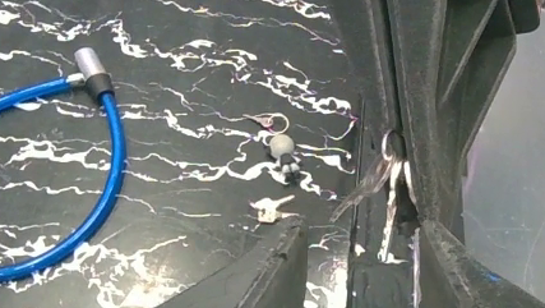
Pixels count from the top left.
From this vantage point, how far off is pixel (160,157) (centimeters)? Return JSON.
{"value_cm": 58.2}
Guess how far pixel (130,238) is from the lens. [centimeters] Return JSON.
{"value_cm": 53.2}
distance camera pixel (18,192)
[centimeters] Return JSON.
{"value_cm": 54.7}
